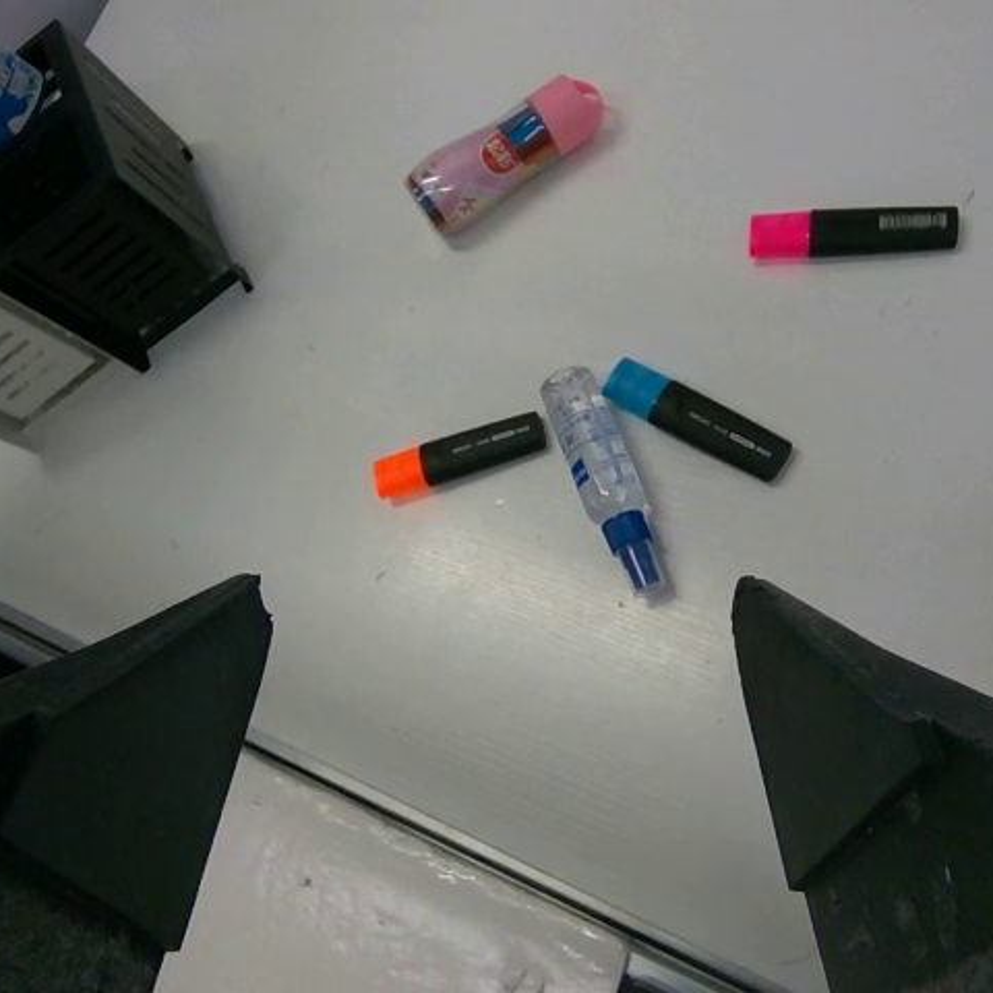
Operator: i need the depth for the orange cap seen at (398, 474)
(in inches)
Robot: 18.7in
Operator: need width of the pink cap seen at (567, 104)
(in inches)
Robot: 1.5in
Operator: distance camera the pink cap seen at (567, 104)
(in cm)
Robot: 49.1cm
